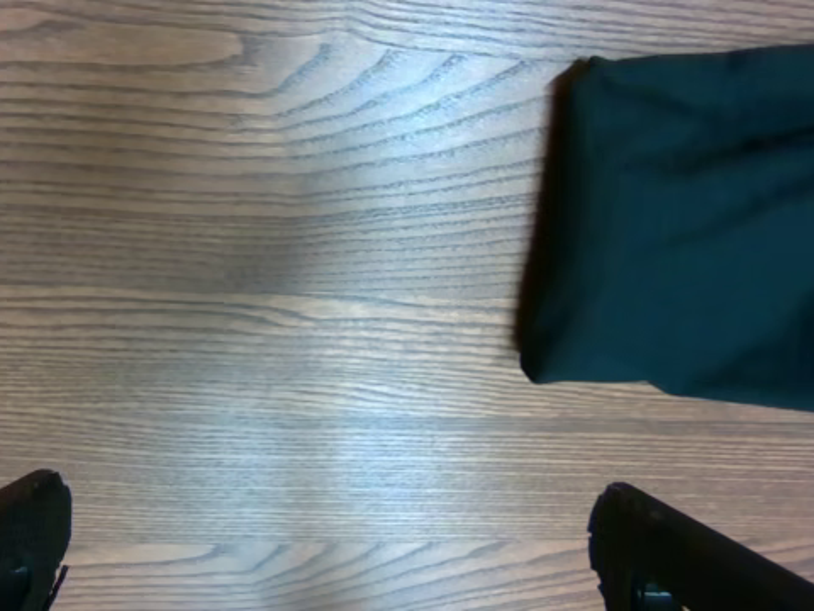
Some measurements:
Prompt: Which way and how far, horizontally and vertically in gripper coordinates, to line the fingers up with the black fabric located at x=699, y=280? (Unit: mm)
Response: 204 mm to the right, 49 mm down

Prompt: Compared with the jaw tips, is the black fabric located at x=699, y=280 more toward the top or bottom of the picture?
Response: top

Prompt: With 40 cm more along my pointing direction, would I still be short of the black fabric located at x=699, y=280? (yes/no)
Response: no

